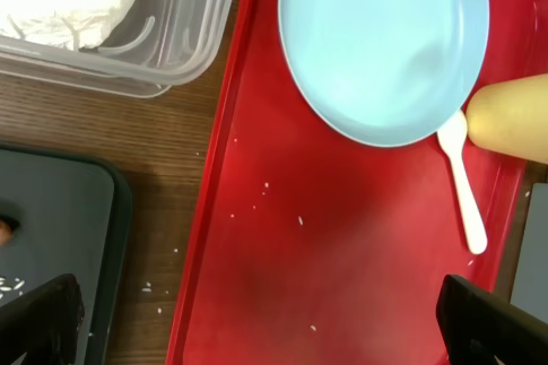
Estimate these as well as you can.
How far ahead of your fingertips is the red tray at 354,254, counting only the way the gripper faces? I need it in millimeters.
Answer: 167
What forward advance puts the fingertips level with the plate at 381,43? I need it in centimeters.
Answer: 22.3
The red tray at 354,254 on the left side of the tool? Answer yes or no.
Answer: no
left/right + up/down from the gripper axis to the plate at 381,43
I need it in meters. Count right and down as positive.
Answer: (0.091, -0.032)
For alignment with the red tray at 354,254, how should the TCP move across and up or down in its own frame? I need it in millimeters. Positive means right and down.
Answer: (75, 127)
